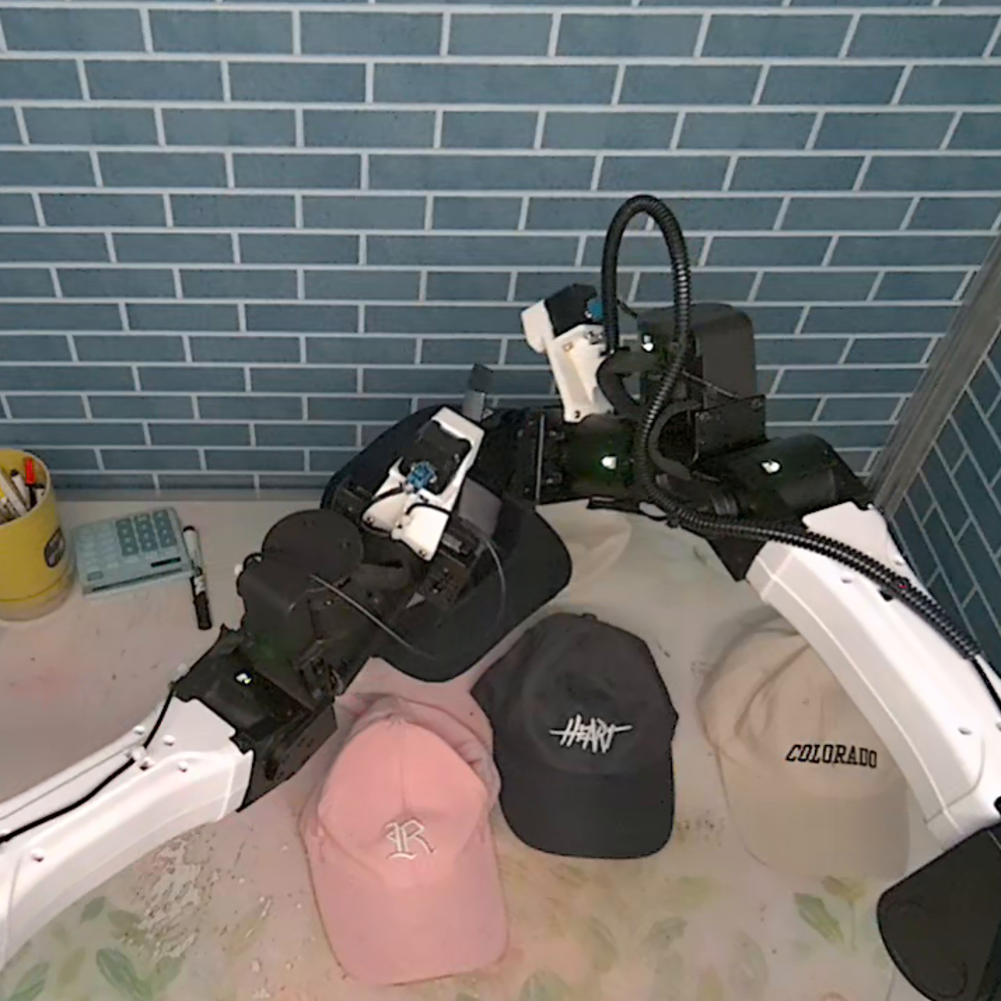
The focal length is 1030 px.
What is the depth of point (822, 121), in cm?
92.3
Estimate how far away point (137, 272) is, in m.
1.035
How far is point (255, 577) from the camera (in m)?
0.570
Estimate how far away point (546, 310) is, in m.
0.713
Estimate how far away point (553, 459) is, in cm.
70.2
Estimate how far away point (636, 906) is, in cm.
91.4
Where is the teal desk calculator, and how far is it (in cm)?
(115, 553), 114.9 cm
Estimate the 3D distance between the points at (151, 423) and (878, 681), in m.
0.874
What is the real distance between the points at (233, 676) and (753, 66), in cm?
70.4
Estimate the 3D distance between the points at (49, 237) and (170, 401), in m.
0.222
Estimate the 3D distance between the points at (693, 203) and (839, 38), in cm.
17.3
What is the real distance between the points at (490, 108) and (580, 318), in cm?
32.6
